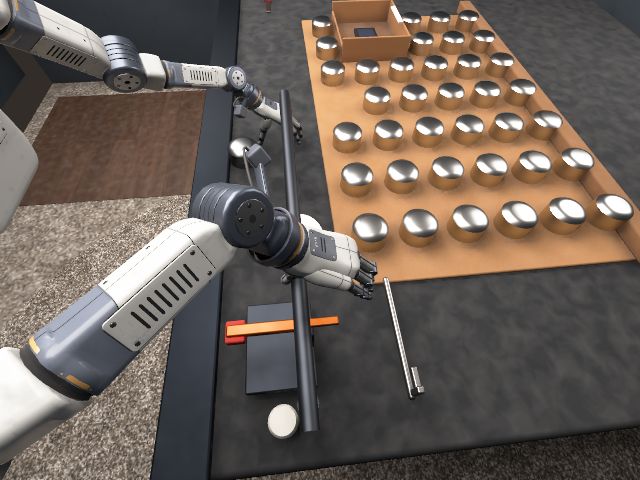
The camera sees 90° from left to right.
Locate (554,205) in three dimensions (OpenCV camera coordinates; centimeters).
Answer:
(59.4, -8.7, 81.7)

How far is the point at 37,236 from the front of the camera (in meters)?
1.652

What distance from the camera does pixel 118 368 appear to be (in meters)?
0.234

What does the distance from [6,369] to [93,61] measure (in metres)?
0.603

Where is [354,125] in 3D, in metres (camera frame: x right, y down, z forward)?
(0.104, -0.346, 0.973)

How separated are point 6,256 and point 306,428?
6.408ft

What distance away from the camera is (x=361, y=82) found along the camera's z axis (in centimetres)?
118.7

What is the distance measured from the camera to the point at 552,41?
1405mm

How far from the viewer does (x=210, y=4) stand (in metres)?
2.066

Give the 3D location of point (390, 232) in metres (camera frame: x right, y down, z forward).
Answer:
(0.182, -0.019, 0.834)

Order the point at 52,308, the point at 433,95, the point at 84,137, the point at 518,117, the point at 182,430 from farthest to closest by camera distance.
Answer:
the point at 84,137 > the point at 52,308 > the point at 433,95 > the point at 518,117 > the point at 182,430

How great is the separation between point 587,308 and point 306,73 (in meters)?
1.157

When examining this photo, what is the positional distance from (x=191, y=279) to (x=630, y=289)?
0.986m

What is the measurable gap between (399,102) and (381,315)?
76.9cm

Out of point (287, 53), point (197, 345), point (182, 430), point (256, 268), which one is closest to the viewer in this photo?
point (182, 430)

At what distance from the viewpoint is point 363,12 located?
4.622ft

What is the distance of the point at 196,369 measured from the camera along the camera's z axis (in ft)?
2.099

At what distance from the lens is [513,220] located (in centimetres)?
79.1

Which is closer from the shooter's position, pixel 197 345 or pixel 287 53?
pixel 197 345

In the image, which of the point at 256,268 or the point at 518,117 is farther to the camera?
the point at 518,117

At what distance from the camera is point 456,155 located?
99.4 centimetres

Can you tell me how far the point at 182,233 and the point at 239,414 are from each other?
0.487 metres

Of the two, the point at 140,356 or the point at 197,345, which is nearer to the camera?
the point at 197,345
